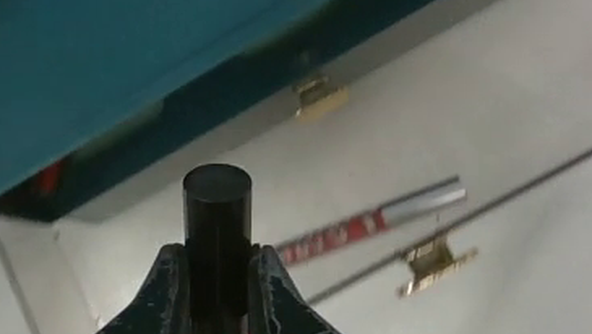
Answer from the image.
(1) Find the distance between the point at (x=242, y=148) and the camera.
1. 157 centimetres
2. 84 centimetres
3. 291 centimetres
4. 45 centimetres
Solution: 4. 45 centimetres
(2) Identify the one closer to the camera: the point at (x=420, y=145) or the point at (x=266, y=72).
1. the point at (x=266, y=72)
2. the point at (x=420, y=145)
Solution: 1. the point at (x=266, y=72)
(3) Of the point at (x=33, y=124) and the point at (x=17, y=234), which has the smaller depth?
1. the point at (x=33, y=124)
2. the point at (x=17, y=234)
Solution: 1. the point at (x=33, y=124)
(4) Is the point at (x=206, y=193) or the point at (x=396, y=201) the nearer one?
1. the point at (x=396, y=201)
2. the point at (x=206, y=193)
Solution: 2. the point at (x=206, y=193)
